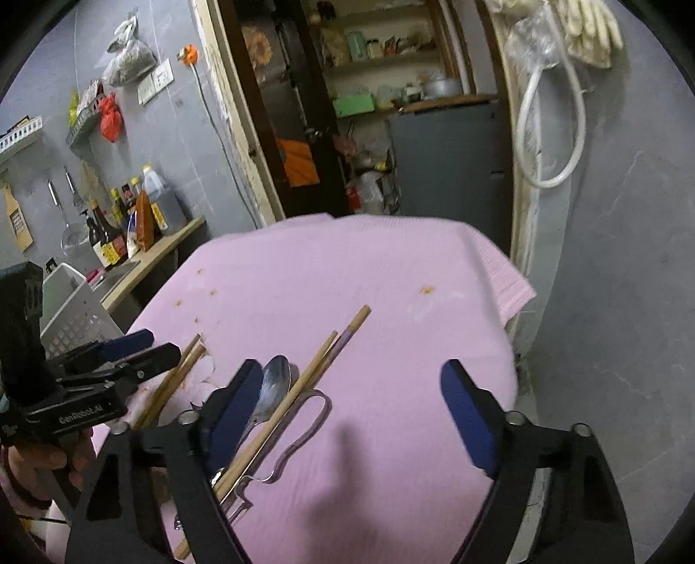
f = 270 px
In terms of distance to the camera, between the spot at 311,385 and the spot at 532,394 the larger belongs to the spot at 532,394.
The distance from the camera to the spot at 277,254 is three hundred fifty-five millimetres.
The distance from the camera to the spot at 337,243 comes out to three hundred forty-one millimetres.
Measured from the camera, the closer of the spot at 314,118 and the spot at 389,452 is the spot at 389,452.
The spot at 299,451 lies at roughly one hundred fifty-four millimetres from the camera.
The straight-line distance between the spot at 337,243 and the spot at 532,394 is nine hundred forty-two millimetres.
